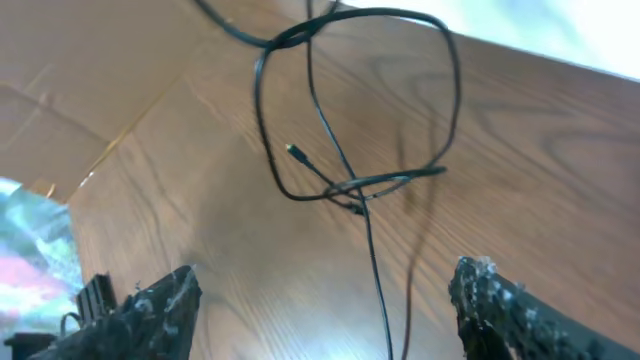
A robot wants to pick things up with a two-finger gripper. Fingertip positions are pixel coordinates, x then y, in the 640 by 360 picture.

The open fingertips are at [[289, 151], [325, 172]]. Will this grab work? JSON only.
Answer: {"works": true}

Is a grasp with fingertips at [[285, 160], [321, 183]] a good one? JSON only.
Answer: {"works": false, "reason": "misses"}

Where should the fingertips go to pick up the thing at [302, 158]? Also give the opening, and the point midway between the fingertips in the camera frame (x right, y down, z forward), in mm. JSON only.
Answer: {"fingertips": [[298, 169], [313, 155]], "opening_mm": 33, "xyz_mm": [-17, -26, 527]}

